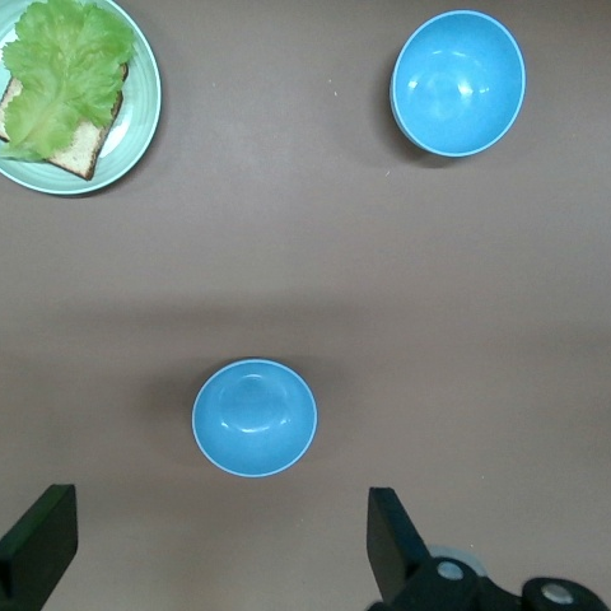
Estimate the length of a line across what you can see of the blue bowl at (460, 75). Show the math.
Physical size: about 13.4 cm
Opposite edges: (391, 83), (525, 83)
Size in the image = 525 - 391 = 134 px
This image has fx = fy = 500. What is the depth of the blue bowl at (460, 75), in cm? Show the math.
Depth = focal length * physical size / size in the image = 500 * 13.4 / 134 = 50.0 cm
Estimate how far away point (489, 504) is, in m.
0.634
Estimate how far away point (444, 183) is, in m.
0.551
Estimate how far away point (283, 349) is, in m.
0.576
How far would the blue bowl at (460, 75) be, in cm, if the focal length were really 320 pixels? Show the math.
Depth = focal length * physical size / size in the image = 320 * 13.4 / 134 = 32.0 cm
